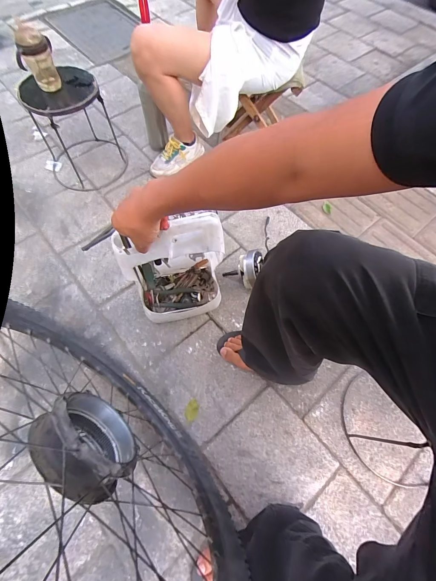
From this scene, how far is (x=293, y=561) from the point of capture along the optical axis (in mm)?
395

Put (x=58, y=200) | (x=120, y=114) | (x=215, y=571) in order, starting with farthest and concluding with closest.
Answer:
(x=120, y=114), (x=58, y=200), (x=215, y=571)

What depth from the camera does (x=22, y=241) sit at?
3.004 ft

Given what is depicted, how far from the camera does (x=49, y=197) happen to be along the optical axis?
98.9 cm

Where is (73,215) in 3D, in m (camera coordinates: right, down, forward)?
(-0.510, -0.266, 0.969)

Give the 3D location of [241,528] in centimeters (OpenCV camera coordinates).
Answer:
(5.3, 53.7, 62.1)

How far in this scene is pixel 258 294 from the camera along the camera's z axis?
474 millimetres

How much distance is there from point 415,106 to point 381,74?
166.8 cm

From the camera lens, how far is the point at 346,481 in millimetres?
671

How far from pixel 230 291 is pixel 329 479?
55.2cm

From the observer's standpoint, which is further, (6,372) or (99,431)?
(6,372)

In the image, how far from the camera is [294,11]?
2.243 feet

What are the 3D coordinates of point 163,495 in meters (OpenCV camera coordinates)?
(-0.131, 0.495, 0.663)

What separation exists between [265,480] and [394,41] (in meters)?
2.100

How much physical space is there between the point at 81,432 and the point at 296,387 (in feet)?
1.739

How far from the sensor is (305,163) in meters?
0.277

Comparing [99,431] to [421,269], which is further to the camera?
[99,431]

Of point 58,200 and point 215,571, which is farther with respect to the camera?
point 58,200

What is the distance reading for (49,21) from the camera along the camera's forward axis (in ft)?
4.660

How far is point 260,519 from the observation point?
0.576 metres

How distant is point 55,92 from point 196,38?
1.486ft

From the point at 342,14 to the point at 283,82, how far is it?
4.448ft

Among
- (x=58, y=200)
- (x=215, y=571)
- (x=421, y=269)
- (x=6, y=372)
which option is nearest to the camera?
(x=421, y=269)
